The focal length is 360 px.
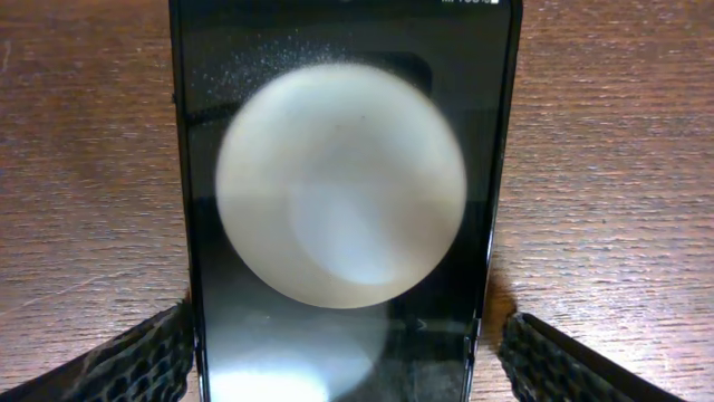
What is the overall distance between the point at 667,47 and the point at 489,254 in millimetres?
62

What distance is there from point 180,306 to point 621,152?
115 millimetres

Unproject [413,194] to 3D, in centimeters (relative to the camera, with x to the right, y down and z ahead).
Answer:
(1.3, -0.2, 8.8)

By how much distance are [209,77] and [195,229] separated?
0.036 m

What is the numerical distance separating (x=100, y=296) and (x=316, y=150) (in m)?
0.071

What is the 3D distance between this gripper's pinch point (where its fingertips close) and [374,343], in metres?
0.007

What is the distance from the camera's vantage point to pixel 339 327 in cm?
9.6

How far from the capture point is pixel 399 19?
7.9 centimetres

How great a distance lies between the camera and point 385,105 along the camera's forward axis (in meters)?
0.083

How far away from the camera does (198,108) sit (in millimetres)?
83

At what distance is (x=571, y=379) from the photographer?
0.072m

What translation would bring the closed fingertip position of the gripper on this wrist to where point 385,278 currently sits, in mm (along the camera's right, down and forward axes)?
(8, -14, -3)

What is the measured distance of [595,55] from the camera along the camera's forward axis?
0.271 ft

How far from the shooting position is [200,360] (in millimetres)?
98

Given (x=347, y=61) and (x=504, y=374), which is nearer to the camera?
(x=347, y=61)

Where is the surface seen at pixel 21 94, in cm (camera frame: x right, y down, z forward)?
(-7.9, -2.5, 8.5)

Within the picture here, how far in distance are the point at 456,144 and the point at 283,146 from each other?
0.041 m

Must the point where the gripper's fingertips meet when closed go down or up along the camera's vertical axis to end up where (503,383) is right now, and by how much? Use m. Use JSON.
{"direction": "down", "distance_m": 0.018}

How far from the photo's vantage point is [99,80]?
84 millimetres

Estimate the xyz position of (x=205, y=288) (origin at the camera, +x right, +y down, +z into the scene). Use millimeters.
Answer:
(-39, 22, 93)

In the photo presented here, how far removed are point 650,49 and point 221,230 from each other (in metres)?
0.109

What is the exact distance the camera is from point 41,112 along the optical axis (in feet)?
0.281

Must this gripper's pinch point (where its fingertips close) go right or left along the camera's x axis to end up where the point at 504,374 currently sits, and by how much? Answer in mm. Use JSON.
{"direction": "right", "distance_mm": 42}
